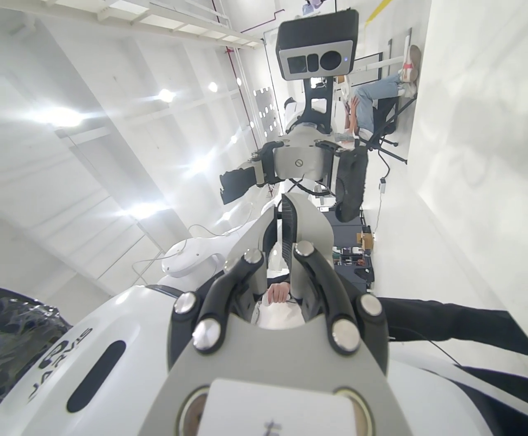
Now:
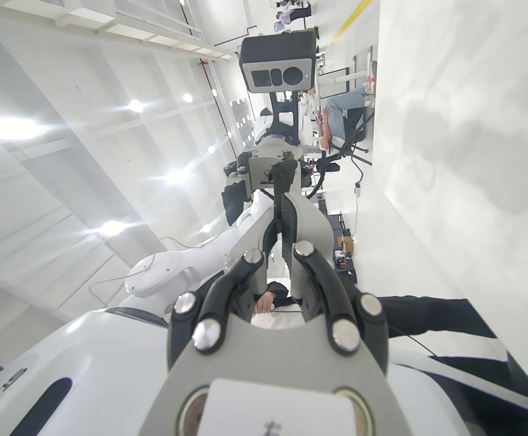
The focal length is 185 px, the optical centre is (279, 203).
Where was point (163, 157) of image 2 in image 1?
[189, 146]
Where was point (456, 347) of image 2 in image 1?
[480, 357]
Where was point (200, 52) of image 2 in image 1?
[226, 40]
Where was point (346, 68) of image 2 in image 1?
[380, 54]
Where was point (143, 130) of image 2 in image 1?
[172, 119]
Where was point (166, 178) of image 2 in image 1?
[191, 166]
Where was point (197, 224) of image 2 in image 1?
[218, 212]
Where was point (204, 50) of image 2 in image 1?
[230, 38]
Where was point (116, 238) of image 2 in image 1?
[146, 220]
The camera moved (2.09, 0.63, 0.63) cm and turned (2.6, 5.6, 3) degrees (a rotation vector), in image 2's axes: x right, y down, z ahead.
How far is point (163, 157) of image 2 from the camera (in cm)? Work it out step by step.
Match in image 1: (189, 146)
Lens distortion: small
With the camera's turn undone = (189, 146) rotated by (-2.6, -5.6, -3) degrees = (164, 158)
Disparity in x = 164 - 163 = 1 px, too small to triangulate
Depth ≈ 481.3 cm
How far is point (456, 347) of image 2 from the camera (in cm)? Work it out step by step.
Match in image 1: (480, 357)
Lens distortion: small
With the camera's turn undone = (480, 357) rotated by (-2.6, -5.6, -3) degrees = (458, 346)
Disparity in x = 458 - 456 = 2 px, too small to triangulate
Depth ≈ 111.9 cm
